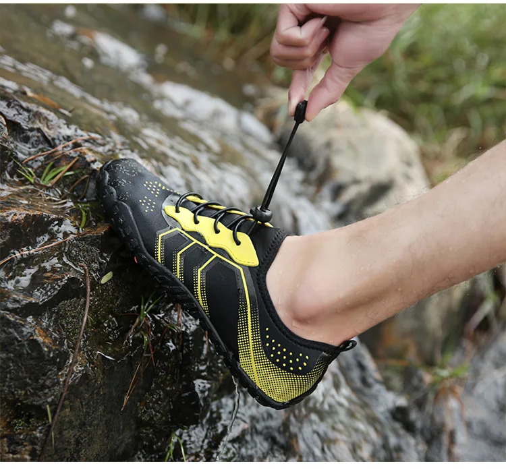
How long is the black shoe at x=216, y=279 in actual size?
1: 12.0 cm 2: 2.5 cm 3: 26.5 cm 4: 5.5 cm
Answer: 3
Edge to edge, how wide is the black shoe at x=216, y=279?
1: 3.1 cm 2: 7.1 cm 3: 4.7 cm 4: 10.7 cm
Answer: 4
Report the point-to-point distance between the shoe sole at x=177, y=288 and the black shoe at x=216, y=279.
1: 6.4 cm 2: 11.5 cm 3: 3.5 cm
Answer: 3
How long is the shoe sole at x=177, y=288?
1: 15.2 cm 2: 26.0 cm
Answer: 2
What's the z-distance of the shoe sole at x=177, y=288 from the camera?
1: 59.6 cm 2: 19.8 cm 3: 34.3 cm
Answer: 1
